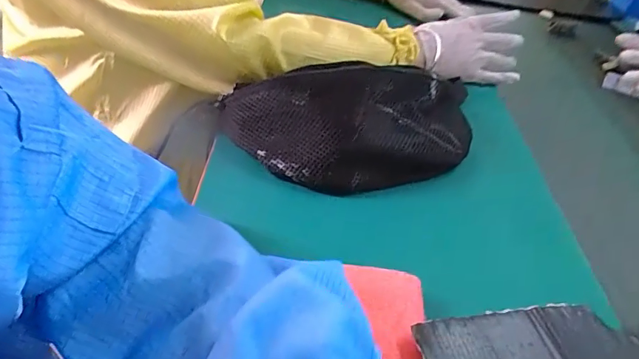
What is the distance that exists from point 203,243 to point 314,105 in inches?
7.81

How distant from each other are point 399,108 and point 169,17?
9.78 inches

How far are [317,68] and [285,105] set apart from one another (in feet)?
0.155

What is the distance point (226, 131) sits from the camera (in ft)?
1.472

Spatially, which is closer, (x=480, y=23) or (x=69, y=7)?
(x=69, y=7)

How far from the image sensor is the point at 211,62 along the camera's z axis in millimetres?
500

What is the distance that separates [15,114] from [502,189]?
58.2 centimetres

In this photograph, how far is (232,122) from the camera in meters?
0.452

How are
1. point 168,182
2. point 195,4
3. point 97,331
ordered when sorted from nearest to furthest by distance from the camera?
point 97,331, point 168,182, point 195,4

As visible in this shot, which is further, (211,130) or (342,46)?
(342,46)

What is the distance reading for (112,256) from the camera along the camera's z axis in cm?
26.4

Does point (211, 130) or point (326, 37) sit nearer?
point (211, 130)

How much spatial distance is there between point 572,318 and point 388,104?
0.240m

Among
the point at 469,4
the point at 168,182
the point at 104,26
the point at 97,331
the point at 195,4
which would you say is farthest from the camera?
the point at 469,4

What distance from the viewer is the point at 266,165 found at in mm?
433

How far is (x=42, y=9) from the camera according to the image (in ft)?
1.821

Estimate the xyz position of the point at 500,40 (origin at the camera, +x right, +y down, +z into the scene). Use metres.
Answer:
(0.250, -0.193, 0.630)

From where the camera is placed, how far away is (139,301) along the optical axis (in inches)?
9.60

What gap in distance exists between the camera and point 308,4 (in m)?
0.839

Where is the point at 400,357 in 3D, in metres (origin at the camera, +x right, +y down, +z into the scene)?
(0.052, 0.114, 0.292)

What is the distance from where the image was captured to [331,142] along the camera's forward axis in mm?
426

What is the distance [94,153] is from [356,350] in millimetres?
197

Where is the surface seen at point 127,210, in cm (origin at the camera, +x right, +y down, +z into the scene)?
(-11.7, 1.9, 27.7)
